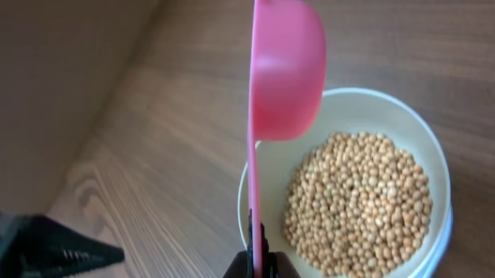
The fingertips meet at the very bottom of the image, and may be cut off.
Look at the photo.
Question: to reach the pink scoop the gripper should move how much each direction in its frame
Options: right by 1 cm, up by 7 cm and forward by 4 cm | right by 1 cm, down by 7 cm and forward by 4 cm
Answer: right by 1 cm, up by 7 cm and forward by 4 cm

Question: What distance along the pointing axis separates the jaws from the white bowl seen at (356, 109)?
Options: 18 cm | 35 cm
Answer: 18 cm

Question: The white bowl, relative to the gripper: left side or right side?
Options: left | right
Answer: right

